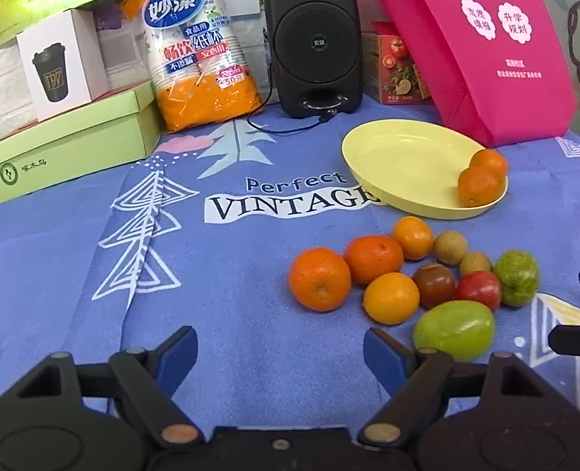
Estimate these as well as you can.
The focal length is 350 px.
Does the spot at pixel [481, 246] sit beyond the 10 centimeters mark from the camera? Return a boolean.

true

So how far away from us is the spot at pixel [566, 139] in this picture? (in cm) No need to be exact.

42

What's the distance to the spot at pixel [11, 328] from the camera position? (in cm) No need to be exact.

21

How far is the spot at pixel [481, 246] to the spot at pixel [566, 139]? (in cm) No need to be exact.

37

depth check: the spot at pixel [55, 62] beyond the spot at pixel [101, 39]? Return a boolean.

false

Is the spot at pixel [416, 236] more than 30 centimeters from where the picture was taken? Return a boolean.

false

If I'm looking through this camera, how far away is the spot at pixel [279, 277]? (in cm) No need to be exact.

25

